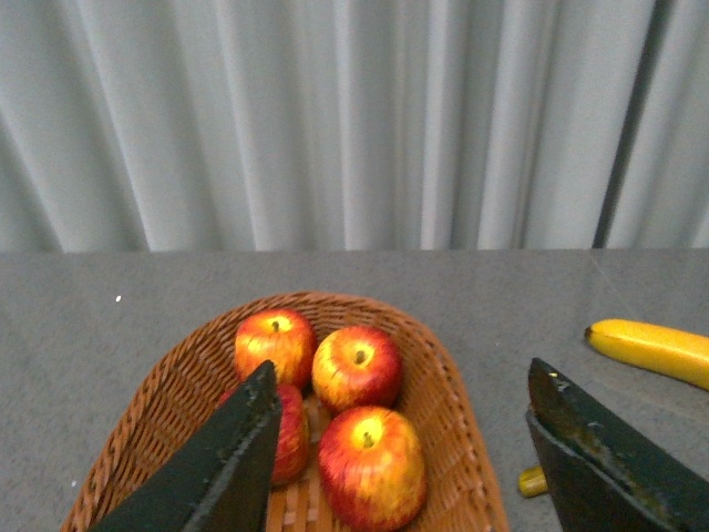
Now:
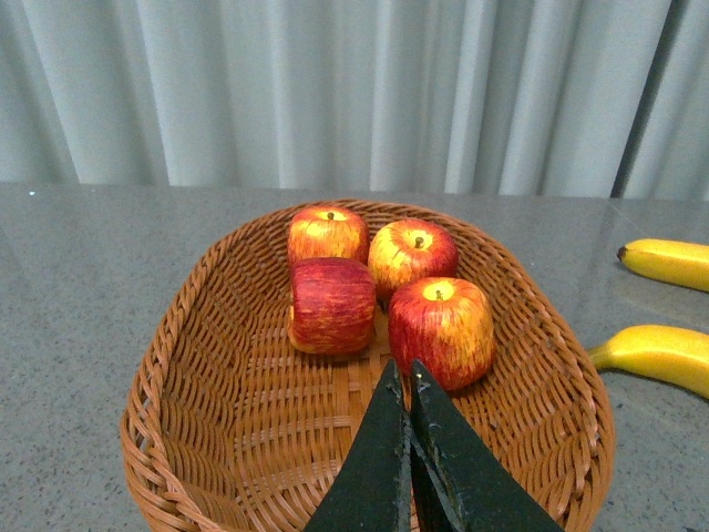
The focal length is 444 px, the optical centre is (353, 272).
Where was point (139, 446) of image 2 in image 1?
out of view
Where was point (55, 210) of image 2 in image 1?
[36, 286]
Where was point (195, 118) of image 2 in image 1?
[168, 188]
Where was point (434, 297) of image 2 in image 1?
[361, 442]
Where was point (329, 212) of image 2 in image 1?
[275, 319]
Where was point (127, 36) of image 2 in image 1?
[97, 113]
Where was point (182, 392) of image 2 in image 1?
out of view
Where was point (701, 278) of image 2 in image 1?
[669, 364]
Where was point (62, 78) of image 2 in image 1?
[37, 158]
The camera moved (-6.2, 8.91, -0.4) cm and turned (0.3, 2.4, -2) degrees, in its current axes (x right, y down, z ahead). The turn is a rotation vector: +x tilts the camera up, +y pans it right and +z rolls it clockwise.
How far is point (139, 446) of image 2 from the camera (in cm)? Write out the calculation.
Match in image 1: out of view, so can't triangulate
Estimated depth ≈ 19.1 cm
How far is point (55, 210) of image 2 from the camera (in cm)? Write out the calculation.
Match in image 1: (36, 286)
Lens distortion: small
Without the rotation = (36, 286) rotated by (-0.3, -2.4, 2) degrees = (7, 277)
Disparity in y = 277 - 210 = 67 px
Pixels from centre = 277 - 272 = 5 px
Depth = (focal length * move down - pixels from centre * move ahead) / disparity = (444 * 8.91 - 5 * (-0.4)) / 67 = (3956.04 - (-2)) / 67 = 3958.04 / 67 = 59.1 cm
